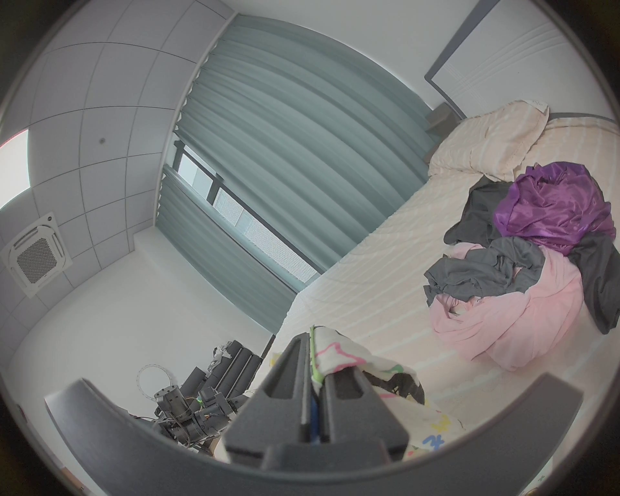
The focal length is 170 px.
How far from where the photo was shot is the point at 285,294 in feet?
6.76

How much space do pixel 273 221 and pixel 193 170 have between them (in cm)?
138.5

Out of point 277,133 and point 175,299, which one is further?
point 175,299

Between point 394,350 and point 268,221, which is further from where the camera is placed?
point 268,221

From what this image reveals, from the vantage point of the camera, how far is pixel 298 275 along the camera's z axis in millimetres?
1974

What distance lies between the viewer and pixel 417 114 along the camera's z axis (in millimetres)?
959

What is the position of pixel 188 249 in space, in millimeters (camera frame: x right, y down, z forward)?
(-1935, 14, 2309)

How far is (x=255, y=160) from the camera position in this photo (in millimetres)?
1418

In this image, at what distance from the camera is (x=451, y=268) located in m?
0.30

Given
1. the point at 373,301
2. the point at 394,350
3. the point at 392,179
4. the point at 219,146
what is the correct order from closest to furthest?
the point at 394,350 → the point at 373,301 → the point at 392,179 → the point at 219,146

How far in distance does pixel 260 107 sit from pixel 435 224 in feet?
5.32

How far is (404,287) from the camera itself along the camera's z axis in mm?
495

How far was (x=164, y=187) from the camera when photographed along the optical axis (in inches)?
75.79

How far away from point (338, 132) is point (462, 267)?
1.30 metres

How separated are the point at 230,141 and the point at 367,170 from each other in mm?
1338

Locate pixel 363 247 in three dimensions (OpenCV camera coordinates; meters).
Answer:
(0.353, -0.005, 1.070)

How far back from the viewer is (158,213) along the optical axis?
87.44 inches

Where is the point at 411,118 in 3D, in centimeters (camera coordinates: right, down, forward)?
(82.0, -104.5, 98.8)

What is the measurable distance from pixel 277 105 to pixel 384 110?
88.8 centimetres

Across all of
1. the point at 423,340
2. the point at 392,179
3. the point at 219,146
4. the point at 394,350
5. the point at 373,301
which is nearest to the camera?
the point at 423,340

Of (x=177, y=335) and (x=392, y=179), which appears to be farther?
(x=177, y=335)

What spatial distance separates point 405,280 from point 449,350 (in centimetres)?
29.6

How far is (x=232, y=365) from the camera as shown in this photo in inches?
73.97
